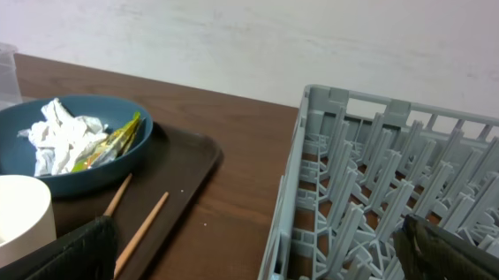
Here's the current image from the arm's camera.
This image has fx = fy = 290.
> how far sideways is the light blue bowl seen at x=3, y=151 from the tool tip
Left: 31 cm.
> how far sideways is the rounded pale cup from the tool tip
Left: 19 cm.
> How far forward of the tool tip is the light blue bowl, along the tool axis?
24 cm.
> Give the depth of the rounded pale cup relative to the camera.
22 cm.
